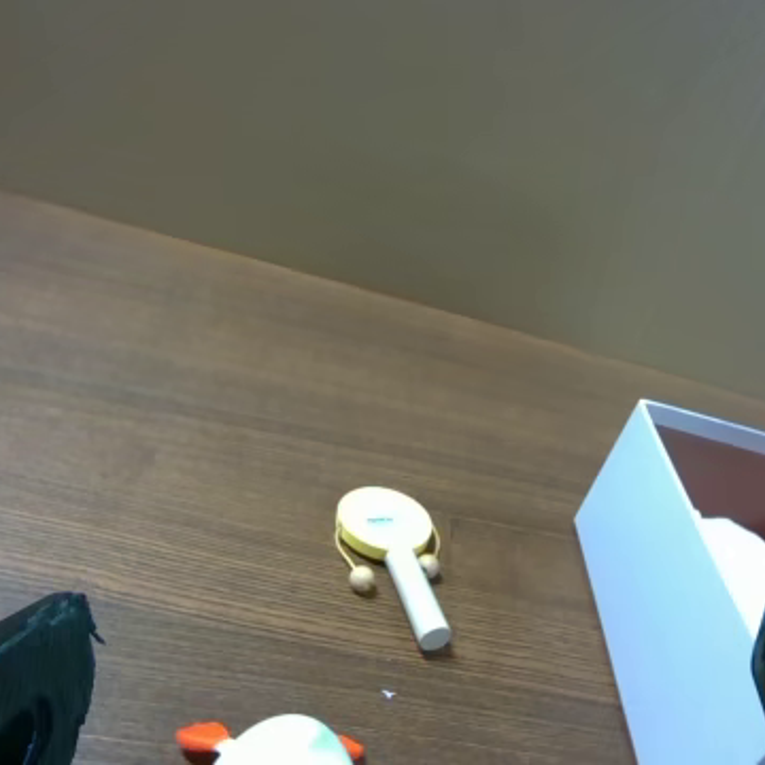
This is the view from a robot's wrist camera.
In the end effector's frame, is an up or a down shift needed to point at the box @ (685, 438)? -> down
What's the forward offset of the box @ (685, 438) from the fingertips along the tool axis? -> 25.4 cm
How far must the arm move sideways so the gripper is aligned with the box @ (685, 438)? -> 13.9 cm right
